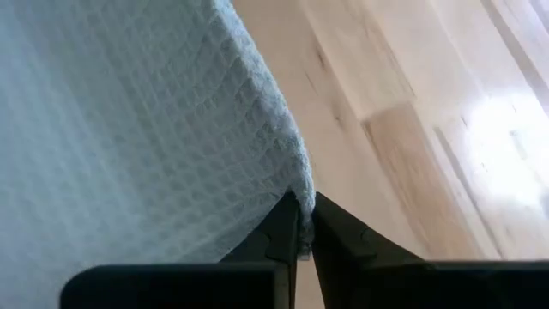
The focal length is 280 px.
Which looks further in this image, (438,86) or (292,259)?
(438,86)

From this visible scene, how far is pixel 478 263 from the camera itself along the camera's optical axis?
0.036 meters

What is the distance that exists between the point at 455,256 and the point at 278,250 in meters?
0.134

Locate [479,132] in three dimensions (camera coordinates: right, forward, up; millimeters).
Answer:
(122, 170, 15)

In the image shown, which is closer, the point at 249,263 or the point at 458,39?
the point at 249,263

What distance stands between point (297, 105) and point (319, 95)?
1.4 cm

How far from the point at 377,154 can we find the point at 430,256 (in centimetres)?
6.0

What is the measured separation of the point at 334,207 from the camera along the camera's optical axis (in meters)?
0.089

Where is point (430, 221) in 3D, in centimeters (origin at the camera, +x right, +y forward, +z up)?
(8.1, 15.1, -3.5)

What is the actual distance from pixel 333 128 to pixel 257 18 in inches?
2.78

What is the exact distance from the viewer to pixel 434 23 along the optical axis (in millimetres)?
179

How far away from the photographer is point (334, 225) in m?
0.076

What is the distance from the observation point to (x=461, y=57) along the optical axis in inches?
7.05

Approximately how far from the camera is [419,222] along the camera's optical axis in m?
0.149

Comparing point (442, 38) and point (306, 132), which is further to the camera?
point (442, 38)

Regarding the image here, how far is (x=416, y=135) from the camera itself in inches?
6.26

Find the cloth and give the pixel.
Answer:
(129, 129)

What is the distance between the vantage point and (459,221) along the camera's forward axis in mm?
155
